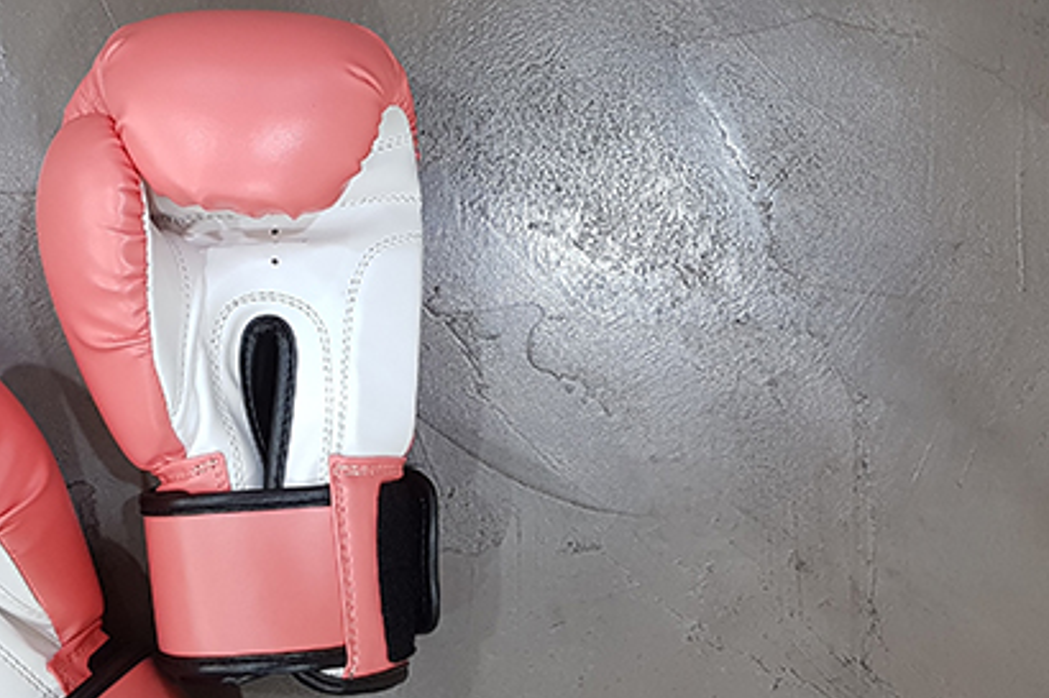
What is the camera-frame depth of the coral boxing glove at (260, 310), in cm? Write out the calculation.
Opposite edges: (222, 10), (252, 678)
Real size parallel to the image plane ≈ 26.6 cm
Size in the image = √((252 − 222)² + (678 − 10)²) = 669 px
Focal length ≈ 1210 px
Distance = focal length × real size ÷ size in the image = 1210 × 26.6 ÷ 669 = 48.1 cm
